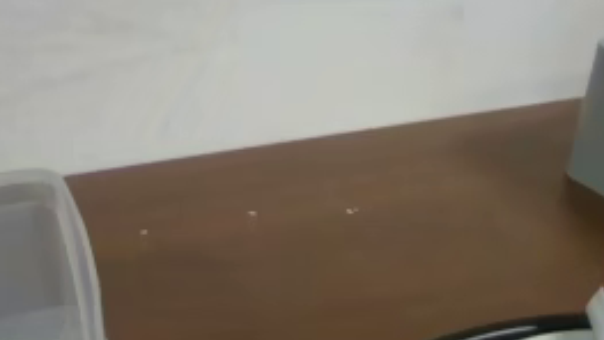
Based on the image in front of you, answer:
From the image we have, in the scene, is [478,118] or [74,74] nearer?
[74,74]

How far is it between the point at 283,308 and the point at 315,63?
0.276 meters

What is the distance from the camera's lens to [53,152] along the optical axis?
595 millimetres

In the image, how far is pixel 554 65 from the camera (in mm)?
748

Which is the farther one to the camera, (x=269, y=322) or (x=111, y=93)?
(x=111, y=93)

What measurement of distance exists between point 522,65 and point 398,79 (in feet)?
0.427

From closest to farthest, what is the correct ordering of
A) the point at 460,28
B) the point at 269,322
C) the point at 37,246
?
1. the point at 37,246
2. the point at 269,322
3. the point at 460,28

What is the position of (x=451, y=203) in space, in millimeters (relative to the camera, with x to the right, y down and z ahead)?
(109, 26, 560)

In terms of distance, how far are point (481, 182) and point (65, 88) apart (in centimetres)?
33.1

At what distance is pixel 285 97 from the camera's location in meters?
0.653

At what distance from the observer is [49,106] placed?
1.904 ft

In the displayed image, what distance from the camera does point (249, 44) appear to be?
24.53 inches

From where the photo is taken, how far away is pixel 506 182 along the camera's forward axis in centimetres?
59.3

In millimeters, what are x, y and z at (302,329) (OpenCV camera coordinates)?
(-1, 91, 417)

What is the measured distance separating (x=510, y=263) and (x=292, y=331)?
158 millimetres

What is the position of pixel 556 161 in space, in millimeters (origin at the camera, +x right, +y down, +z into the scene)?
(206, -5, 629)

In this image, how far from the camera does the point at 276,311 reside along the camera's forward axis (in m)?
0.433

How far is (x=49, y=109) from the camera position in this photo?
0.580 metres

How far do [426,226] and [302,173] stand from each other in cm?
12.3

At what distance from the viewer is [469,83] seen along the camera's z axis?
0.719 m

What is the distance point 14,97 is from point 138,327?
0.244 m

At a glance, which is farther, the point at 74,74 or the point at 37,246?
the point at 74,74

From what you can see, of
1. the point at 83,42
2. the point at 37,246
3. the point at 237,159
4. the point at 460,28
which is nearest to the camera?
the point at 37,246
